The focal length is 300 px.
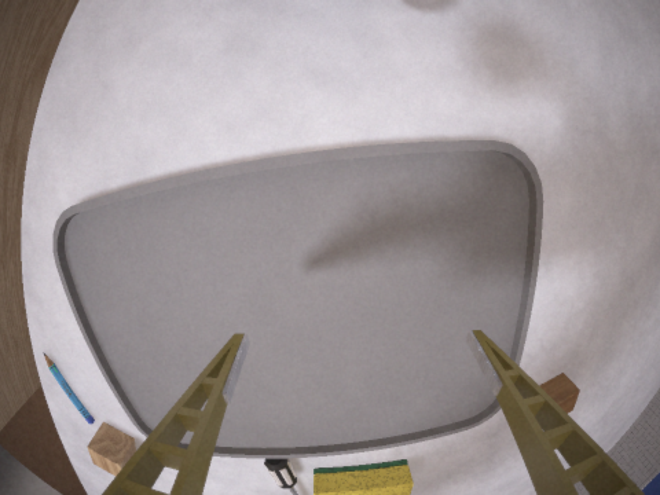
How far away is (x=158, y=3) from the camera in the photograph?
0.112m

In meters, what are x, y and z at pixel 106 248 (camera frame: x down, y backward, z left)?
(0.000, -0.150, 0.140)

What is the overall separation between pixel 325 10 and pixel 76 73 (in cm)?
16.3

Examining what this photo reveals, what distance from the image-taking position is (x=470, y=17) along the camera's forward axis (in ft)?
0.394

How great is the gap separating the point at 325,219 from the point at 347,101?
0.061 metres

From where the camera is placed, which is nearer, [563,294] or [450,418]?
[563,294]

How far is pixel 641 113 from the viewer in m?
0.131

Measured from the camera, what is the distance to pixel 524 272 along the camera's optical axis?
163 millimetres

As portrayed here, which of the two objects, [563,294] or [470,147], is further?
[563,294]

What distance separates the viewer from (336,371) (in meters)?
0.178

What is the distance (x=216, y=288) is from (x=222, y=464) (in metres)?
0.194

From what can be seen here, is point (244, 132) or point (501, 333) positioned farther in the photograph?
point (501, 333)

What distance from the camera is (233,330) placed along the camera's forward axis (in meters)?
0.168

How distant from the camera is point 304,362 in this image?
175mm

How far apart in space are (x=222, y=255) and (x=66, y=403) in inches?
11.21

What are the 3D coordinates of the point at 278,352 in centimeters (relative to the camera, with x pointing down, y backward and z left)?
(6.4, -17.3, 3.2)

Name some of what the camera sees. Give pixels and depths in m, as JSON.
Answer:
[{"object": "tray", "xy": [312, 290], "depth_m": 0.161}, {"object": "cube", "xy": [110, 448], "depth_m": 0.182}, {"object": "block", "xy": [561, 392], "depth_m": 0.180}, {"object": "screwdriver", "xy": [282, 473], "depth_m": 0.191}, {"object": "pencil", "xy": [69, 391], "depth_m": 0.186}, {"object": "sponge", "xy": [365, 479], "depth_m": 0.201}]

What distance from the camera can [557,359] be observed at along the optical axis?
0.633 feet
